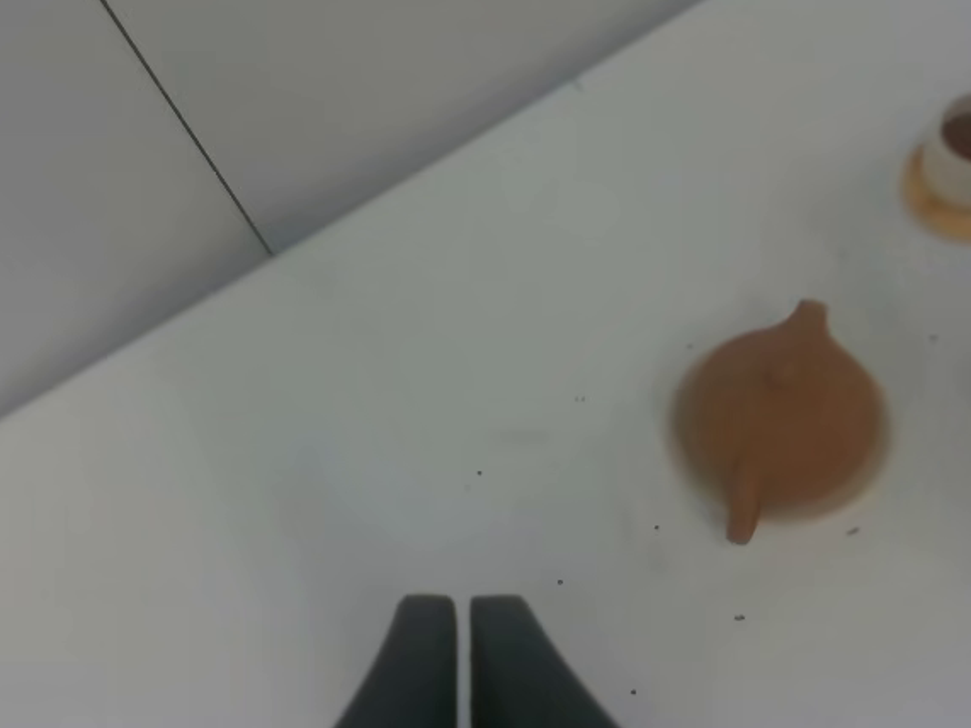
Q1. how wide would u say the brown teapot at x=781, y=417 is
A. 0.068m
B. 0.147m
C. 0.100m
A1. C

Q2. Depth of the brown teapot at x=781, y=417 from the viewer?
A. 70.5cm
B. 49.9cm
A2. B

